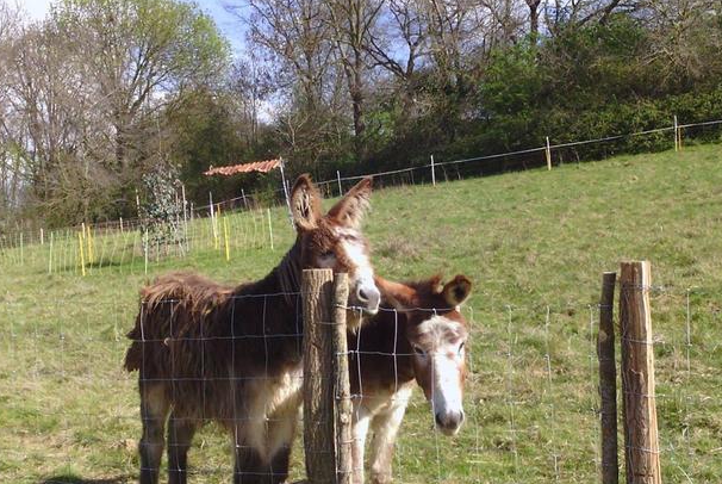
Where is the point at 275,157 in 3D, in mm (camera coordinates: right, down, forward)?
(-3993, -3977, 38085)

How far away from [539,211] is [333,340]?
14861 millimetres

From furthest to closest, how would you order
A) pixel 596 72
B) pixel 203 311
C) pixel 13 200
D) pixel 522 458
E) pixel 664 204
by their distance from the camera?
pixel 13 200, pixel 596 72, pixel 664 204, pixel 522 458, pixel 203 311

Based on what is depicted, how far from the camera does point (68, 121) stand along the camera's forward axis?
38848 mm

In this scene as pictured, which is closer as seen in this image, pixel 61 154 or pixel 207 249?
pixel 207 249

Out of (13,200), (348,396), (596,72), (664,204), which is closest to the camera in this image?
(348,396)

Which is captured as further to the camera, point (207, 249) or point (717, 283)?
point (207, 249)

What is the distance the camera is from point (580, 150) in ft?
92.3

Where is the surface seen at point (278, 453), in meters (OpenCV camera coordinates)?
(-0.49, 1.25, 4.88)

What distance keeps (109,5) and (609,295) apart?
4235 centimetres

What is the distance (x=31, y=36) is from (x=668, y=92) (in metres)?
29.6

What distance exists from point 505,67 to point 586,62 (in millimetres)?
3412

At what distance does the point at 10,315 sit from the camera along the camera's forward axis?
1449cm

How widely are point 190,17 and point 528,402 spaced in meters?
38.8

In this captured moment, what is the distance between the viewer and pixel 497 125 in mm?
31660

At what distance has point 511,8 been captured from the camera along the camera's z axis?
118 feet

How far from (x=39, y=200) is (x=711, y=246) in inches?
1287

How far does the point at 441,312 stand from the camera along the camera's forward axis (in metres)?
4.62

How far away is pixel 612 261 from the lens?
12119 millimetres

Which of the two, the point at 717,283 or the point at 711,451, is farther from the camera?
the point at 717,283

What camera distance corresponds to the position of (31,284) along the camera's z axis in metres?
19.1

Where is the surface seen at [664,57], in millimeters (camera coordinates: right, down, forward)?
(11431, -6937, 29785)

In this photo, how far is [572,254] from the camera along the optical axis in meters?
13.2
